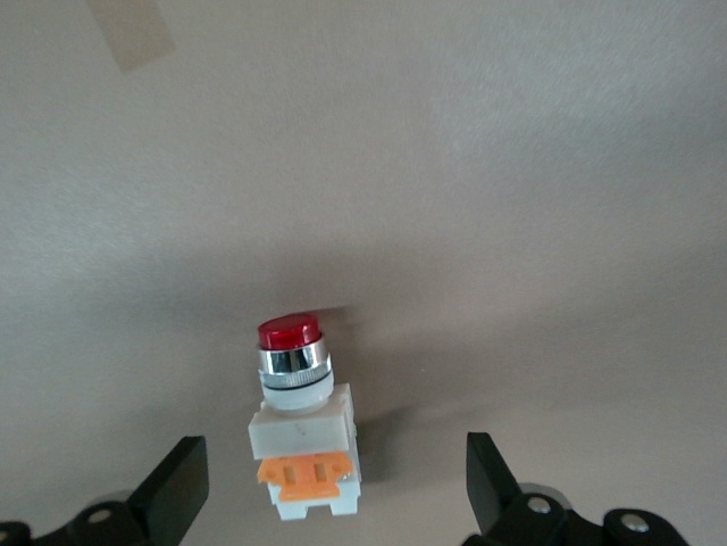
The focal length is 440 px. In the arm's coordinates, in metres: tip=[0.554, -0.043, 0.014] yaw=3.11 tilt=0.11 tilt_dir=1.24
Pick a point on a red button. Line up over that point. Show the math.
Red button: at (300, 433)
Going straight down, the gripper lands at: (339, 444)
Gap right in the image ≈ -0.014 m
Gap up in the image ≈ 0.004 m
Image right, in the arm's axes = (cos(yaw), sin(yaw)) = (cos(3.11), sin(3.11)) = (-1.000, 0.032)
Image up, in the arm's axes = (-sin(yaw), cos(yaw)) = (-0.032, -1.000)
Move = gap right * image right + gap up * image up = -0.014 * (-1.000, 0.032) + 0.004 * (-0.032, -1.000) = (0.014, -0.004) m
Target = tip + move = (0.554, -0.043) + (0.014, -0.004) = (0.568, -0.047) m
Length of the move = sqrt(0.014^2 + (-0.004)^2) = 0.015 m
Lined up already (within 0.02 m)? 0.015 < 0.02, so yes
